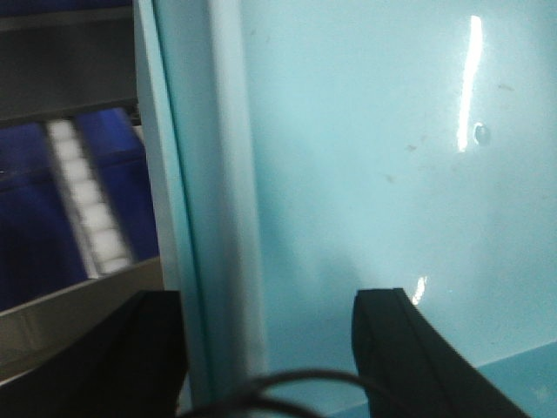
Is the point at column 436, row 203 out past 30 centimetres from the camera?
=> no
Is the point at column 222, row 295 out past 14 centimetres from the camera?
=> no
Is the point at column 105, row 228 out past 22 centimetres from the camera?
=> yes
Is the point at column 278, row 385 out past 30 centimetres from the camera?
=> no
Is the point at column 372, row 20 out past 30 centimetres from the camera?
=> no
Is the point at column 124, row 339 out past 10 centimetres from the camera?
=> no
